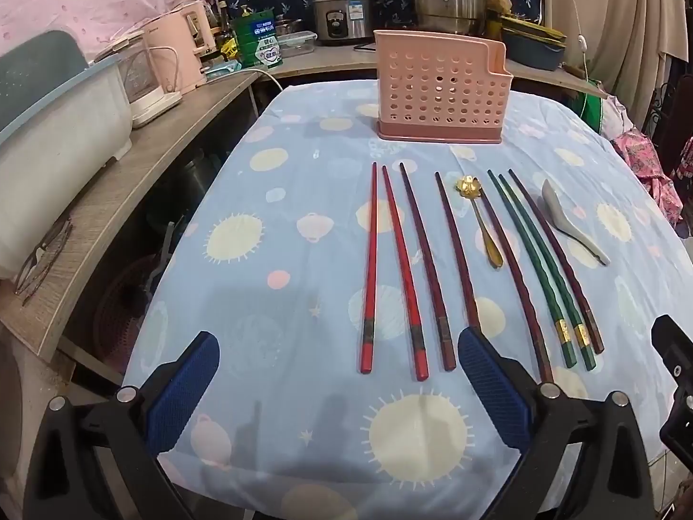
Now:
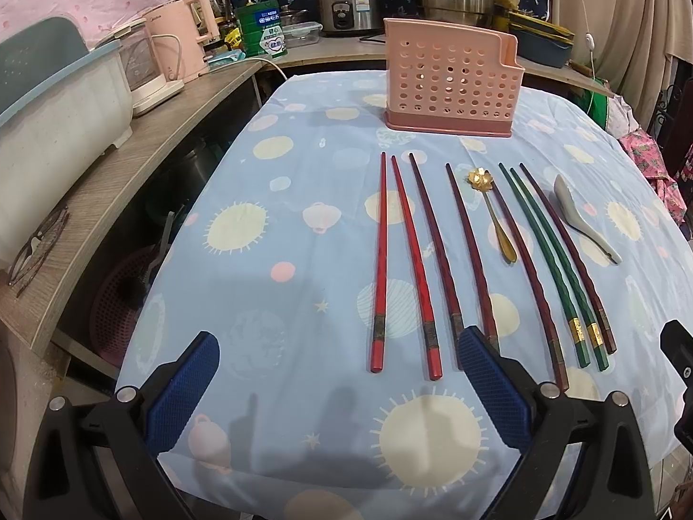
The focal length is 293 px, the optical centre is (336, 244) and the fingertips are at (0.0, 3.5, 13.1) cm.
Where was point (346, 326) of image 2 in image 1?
[338, 330]
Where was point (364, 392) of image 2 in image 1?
[355, 392]
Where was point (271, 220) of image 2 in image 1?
[267, 230]
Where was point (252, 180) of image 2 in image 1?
[249, 191]
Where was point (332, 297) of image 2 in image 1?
[325, 303]
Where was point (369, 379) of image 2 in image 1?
[359, 379]
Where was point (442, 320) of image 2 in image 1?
[430, 323]
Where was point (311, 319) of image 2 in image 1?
[306, 323]
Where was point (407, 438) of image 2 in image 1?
[401, 436]
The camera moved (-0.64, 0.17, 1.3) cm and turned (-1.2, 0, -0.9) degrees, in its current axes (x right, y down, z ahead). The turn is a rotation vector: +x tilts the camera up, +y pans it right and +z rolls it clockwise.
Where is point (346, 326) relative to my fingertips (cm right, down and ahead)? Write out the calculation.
In image 1: (338, 330)
Lens distortion: small
Corrected for the turn = (338, 330) rotated by (1.2, 0, 0.9) degrees = (337, 323)
Parallax in x = 337 - 346 = -9 px, too small to triangulate
Depth ~ 19.5 cm
Right of the camera = (x - centre x) * depth / focal length = (346 - 336) * 19.5 / 293 = 0.7 cm
Down from the camera = (y - centre y) * depth / focal length = (326 - 244) * 19.5 / 293 = 5.5 cm
From the fingertips = (right, down, depth) - fingertips = (0.7, 5.5, 19.5) - (0.0, 3.5, 13.1) = (0.7, 2.0, 6.4) cm
If I closed now, would that point be between the fingertips? no
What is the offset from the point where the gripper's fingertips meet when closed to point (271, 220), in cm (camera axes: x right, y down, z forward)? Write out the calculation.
In image 1: (267, 230)
Lens distortion: small
Corrected for the turn = (267, 230) rotated by (1.2, 0, 0.9) degrees = (267, 223)
Parallax in x = 267 - 271 = -4 px, too small to triangulate
Depth ~ 26.8 cm
Right of the camera = (x - centre x) * depth / focal length = (271 - 336) * 26.8 / 293 = -5.9 cm
Down from the camera = (y - centre y) * depth / focal length = (220 - 244) * 26.8 / 293 = -2.2 cm
From the fingertips = (right, down, depth) - fingertips = (-5.9, -2.2, 26.8) - (0.0, 3.5, 13.1) = (-5.9, -5.7, 13.7) cm
If I closed now, would that point be between the fingertips? no
